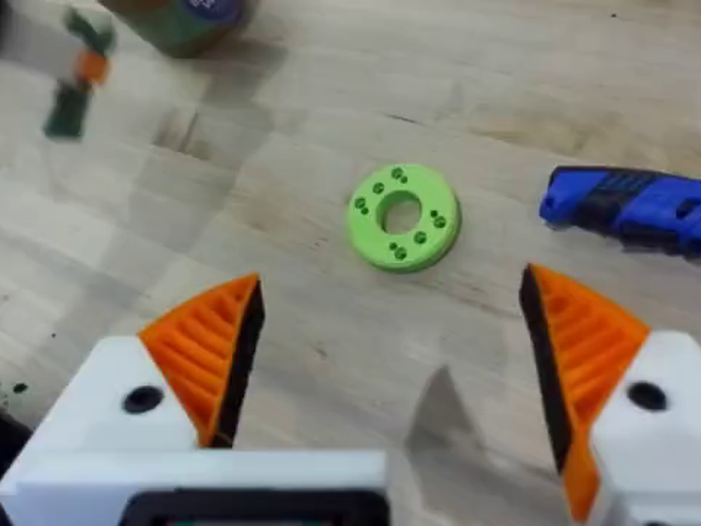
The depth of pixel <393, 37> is 498 millimetres.
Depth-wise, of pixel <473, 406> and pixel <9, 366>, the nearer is pixel <473, 406>.
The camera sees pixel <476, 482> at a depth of 358 millimetres.
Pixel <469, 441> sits 368 millimetres from the camera.
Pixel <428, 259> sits 405 millimetres from the camera.
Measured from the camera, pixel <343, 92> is 498 millimetres away.
